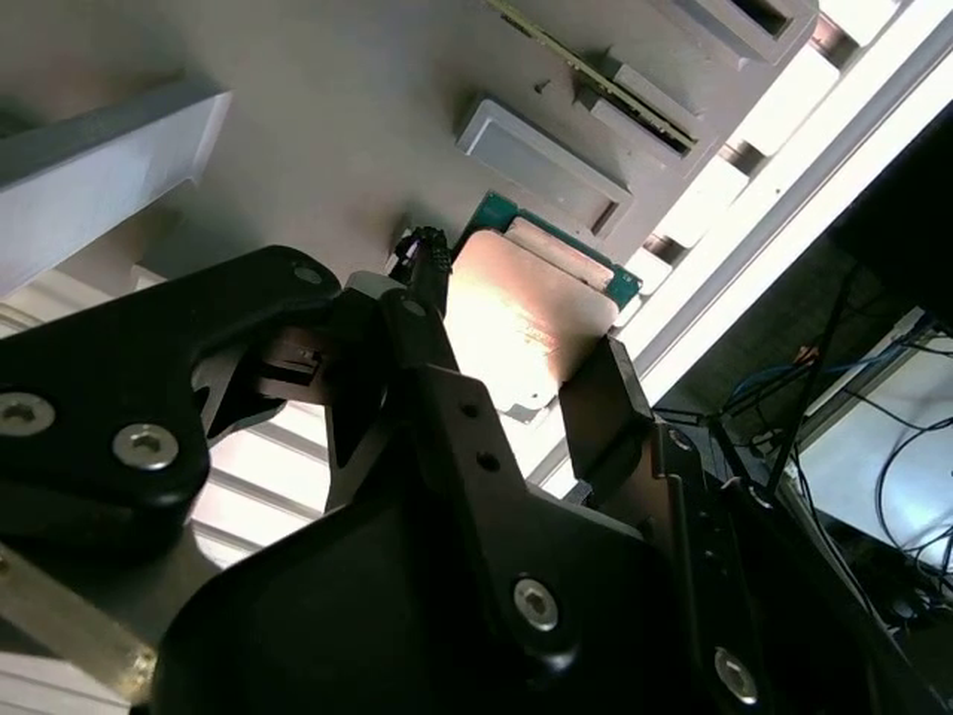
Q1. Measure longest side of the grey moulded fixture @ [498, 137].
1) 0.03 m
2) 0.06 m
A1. 2

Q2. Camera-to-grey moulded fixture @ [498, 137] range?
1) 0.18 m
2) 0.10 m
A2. 1

